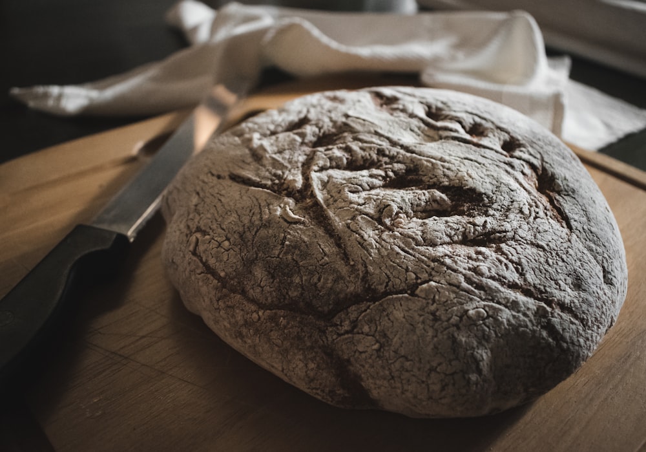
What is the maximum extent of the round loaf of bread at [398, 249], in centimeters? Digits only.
22.0

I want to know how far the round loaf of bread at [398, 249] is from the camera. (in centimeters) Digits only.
36.2

